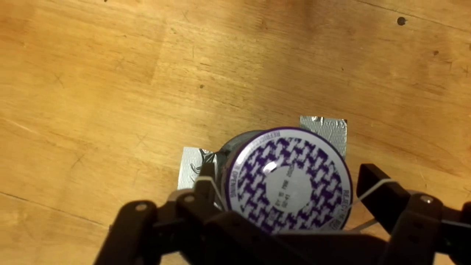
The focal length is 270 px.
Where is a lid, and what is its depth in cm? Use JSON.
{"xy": [288, 187], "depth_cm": 14.0}
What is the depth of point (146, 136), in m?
0.276
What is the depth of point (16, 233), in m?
0.268
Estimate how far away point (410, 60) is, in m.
0.281
